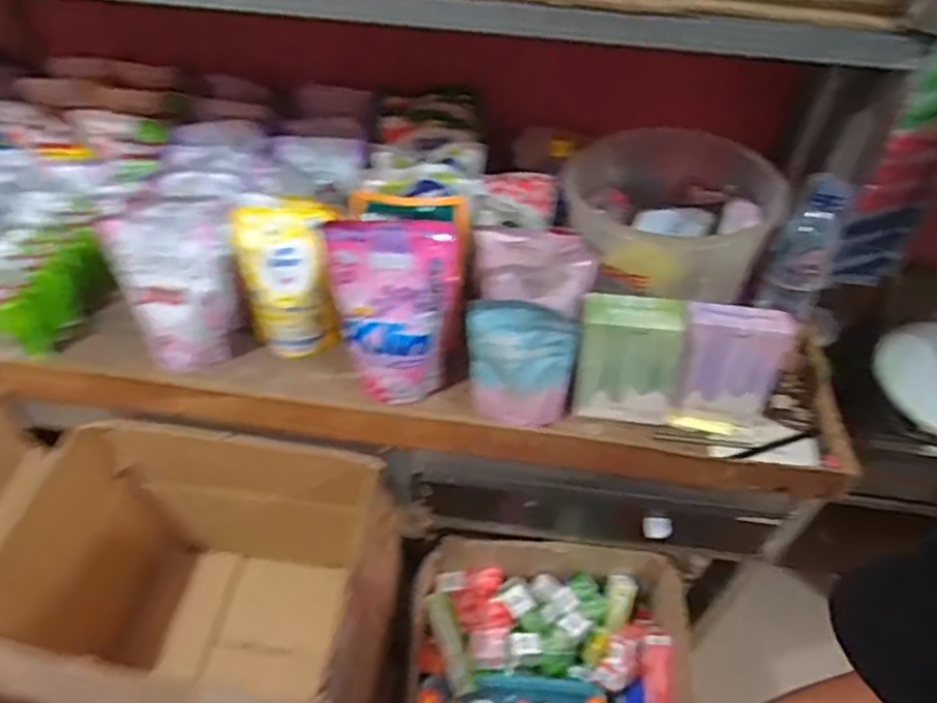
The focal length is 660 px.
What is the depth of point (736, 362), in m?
0.738
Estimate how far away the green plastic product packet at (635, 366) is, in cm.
76.9
